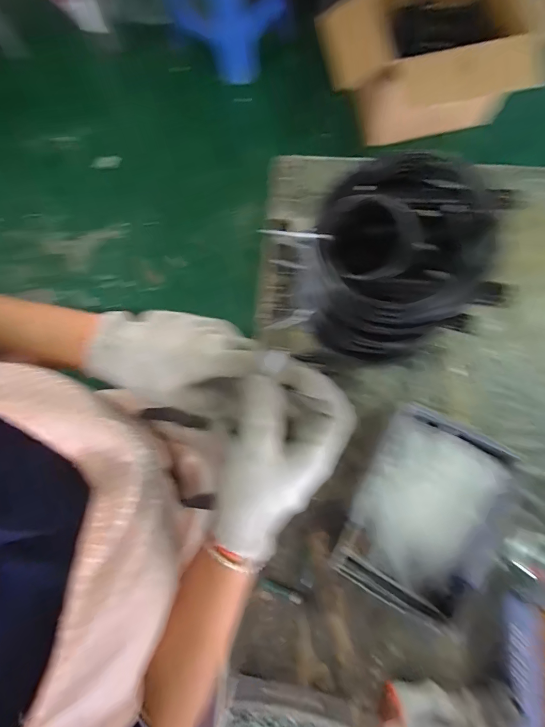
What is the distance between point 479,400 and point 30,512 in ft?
1.98

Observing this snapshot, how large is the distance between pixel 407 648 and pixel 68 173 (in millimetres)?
1924

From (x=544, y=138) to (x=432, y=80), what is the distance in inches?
33.07

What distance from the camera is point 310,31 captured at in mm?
1479

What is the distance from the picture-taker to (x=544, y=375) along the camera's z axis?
0.59m

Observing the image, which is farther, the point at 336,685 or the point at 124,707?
the point at 336,685

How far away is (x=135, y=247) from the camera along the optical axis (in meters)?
1.51

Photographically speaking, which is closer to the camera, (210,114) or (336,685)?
(336,685)

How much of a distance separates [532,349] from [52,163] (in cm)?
184.9

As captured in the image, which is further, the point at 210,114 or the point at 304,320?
the point at 210,114

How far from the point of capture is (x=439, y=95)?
119.4 cm

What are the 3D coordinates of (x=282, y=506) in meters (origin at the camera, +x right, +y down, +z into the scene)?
(0.007, 0.108, 0.274)

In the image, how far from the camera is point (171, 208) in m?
1.83

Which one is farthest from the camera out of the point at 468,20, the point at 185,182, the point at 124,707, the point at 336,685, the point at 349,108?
the point at 185,182

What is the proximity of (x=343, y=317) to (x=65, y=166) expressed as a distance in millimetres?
1632

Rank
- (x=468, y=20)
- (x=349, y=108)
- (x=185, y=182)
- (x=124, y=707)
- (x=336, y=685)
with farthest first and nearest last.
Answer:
1. (x=185, y=182)
2. (x=349, y=108)
3. (x=468, y=20)
4. (x=336, y=685)
5. (x=124, y=707)

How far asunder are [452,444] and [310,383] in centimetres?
35.7

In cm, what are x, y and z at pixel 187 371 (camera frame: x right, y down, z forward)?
(-6.7, 0.6, 28.9)

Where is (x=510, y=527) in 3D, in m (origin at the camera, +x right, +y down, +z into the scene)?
(0.358, 0.247, 0.550)

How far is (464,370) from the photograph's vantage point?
597 millimetres

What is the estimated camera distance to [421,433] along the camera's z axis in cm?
54.8

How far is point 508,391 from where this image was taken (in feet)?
1.93

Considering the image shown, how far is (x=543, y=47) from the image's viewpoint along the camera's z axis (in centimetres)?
108.6
